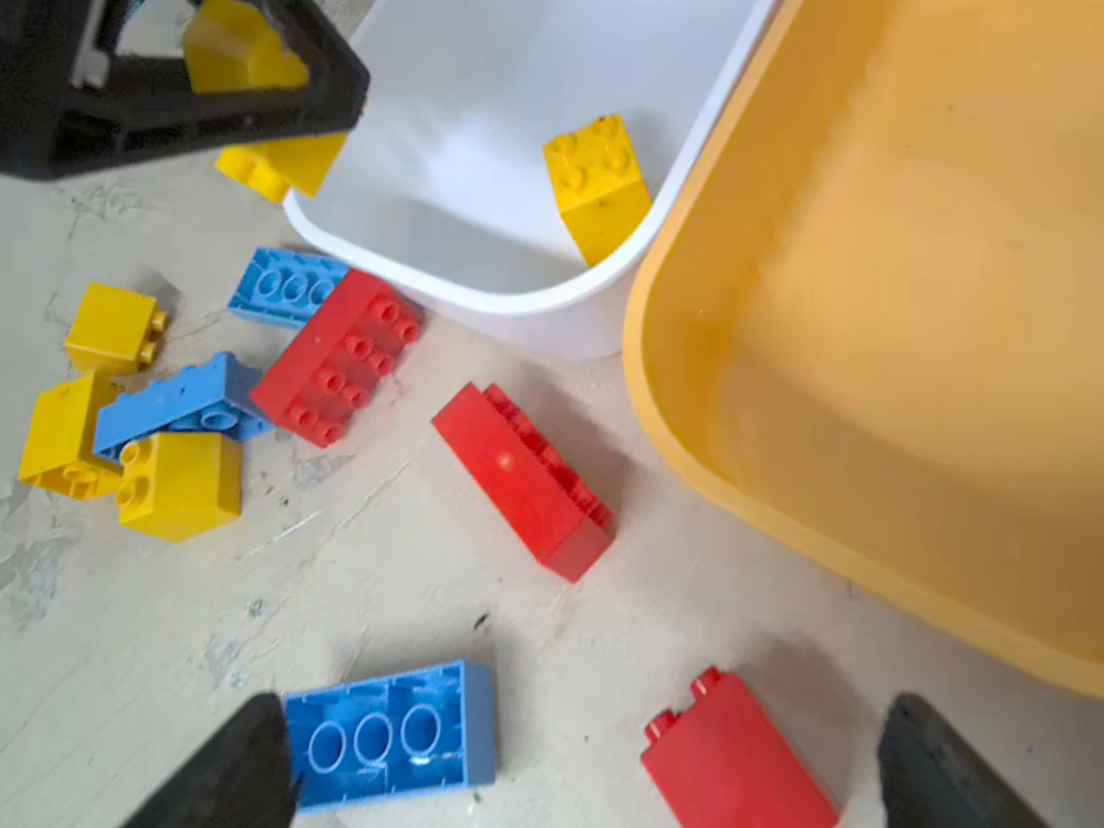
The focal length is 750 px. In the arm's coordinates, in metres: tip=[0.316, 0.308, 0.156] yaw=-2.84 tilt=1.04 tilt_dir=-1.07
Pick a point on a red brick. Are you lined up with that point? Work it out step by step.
Red brick: at (738, 786)
Where the gripper would land, going straight down: (728, 788)
Gap right in the image ≈ 0.002 m
Gap up in the image ≈ 0.000 m
Image right, in the arm's axes = (cos(yaw), sin(yaw)) = (cos(-2.84), sin(-2.84)) = (-0.955, -0.297)
Image up, in the arm's axes = (-sin(yaw), cos(yaw)) = (0.297, -0.955)
Move = gap right × image right + gap up × image up = 0.002 × (-0.955, -0.297) + 0.000 × (0.297, -0.955) = (-0.002, -0.001) m
Goal = tip + move = (0.316, 0.308) + (-0.002, -0.001) = (0.314, 0.307) m
Distance to move = √((-0.002)² + (-0.001)²) = 0.002 m
Lined up (within 0.02 m)? 0.002 < 0.02, so yes
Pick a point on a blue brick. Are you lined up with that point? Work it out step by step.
Blue brick: at (389, 734)
Where the gripper would land, going straight down: (728, 788)
Gap right in the image ≈ -0.108 m
Gap up in the image ≈ 0.015 m
Image right, in the arm's axes = (cos(yaw), sin(yaw)) = (cos(-2.84), sin(-2.84)) = (-0.955, -0.297)
Image up, in the arm's axes = (-sin(yaw), cos(yaw)) = (0.297, -0.955)
Move = gap right × image right + gap up × image up = -0.108 × (-0.955, -0.297) + 0.015 × (0.297, -0.955) = (0.108, 0.018) m
Goal = tip + move = (0.316, 0.308) + (0.108, 0.018) = (0.424, 0.326) m
Distance to move = √(0.108² + 0.018²) = 0.109 m
Lined up (within 0.02 m)? 0.109 ≥ 0.02, so no
